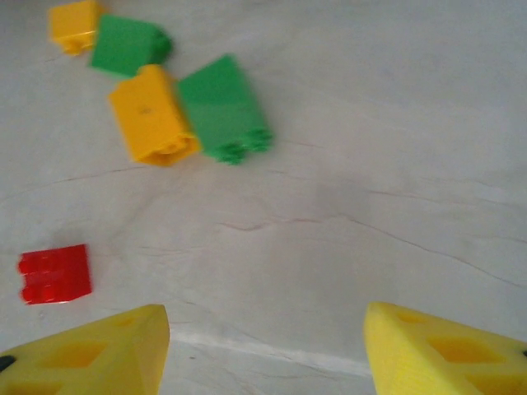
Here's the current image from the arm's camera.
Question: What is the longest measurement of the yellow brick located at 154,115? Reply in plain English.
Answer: Physically, the yellow brick located at 154,115 is about 4.9 centimeters in length.

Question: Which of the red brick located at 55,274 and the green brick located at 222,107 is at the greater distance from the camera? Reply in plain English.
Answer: Comparing the red brick located at 55,274 with the green brick located at 222,107, the object at greater depth is the red brick.

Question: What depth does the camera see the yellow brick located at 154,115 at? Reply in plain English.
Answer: Relative to the camera, the yellow brick located at 154,115 sits at a depth of 15.7 centimeters.

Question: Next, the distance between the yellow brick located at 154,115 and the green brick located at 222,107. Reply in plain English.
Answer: The green brick located at 222,107 lies at a distance from the yellow brick located at 154,115 of about 3.5 centimeters.

